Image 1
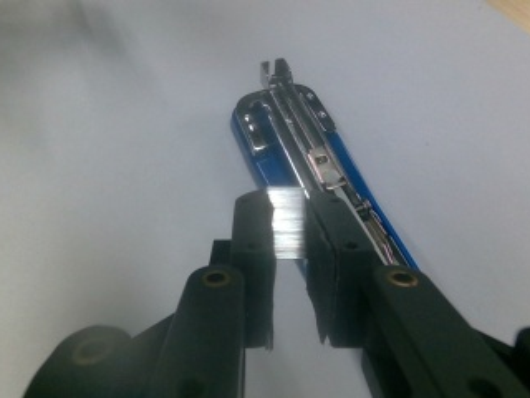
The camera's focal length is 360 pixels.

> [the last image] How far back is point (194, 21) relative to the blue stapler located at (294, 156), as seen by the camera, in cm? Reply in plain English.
Estimated 11.2 centimetres.
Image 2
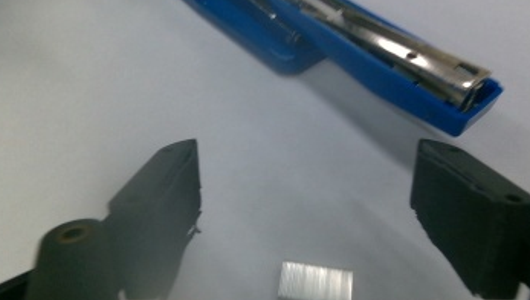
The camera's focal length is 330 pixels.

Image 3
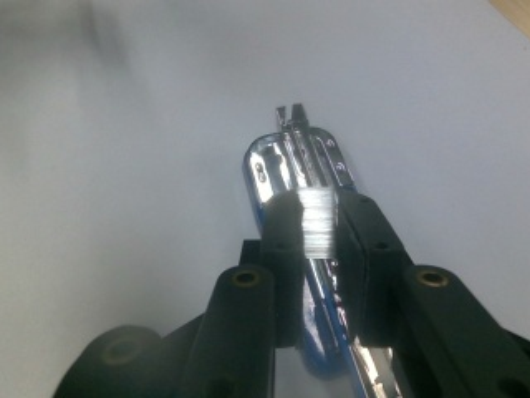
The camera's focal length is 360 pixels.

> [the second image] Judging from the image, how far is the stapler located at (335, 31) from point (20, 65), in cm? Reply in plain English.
My estimate is 18.5 centimetres.
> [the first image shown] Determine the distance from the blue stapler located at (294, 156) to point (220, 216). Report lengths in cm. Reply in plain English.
5.1 centimetres or so.
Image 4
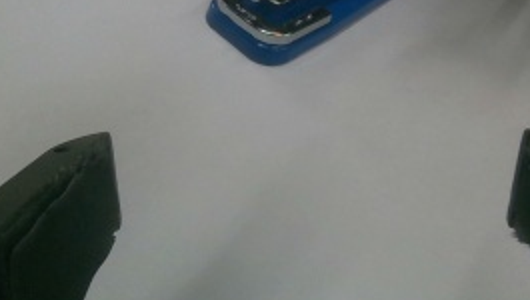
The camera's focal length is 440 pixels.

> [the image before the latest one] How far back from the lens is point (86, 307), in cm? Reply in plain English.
The camera is 18.0 centimetres from point (86, 307).
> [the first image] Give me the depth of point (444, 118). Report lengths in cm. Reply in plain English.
The depth is 23.9 centimetres.
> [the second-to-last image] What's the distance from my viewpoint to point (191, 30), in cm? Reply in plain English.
29.9 centimetres.
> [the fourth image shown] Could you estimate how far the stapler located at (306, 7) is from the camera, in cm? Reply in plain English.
The depth is 23.5 centimetres.
